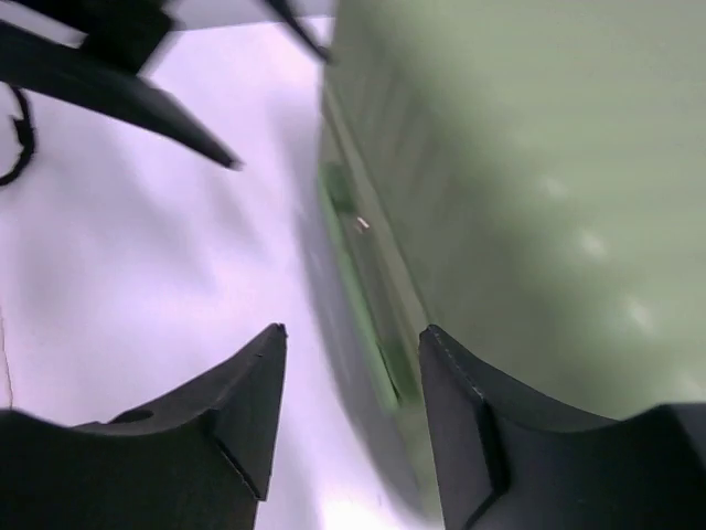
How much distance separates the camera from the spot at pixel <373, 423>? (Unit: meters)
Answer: The spot at pixel <373, 423> is at a depth of 0.357m.
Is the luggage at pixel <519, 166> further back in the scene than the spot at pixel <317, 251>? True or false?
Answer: false
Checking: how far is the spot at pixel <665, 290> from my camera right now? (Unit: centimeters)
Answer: Seen from the camera, the spot at pixel <665, 290> lies at a depth of 16.3cm.
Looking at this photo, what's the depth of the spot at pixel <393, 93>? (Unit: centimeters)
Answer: Seen from the camera, the spot at pixel <393, 93> lies at a depth of 25.4cm.
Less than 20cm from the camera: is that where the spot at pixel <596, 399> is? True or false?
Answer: true
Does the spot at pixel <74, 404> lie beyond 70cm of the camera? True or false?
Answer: false
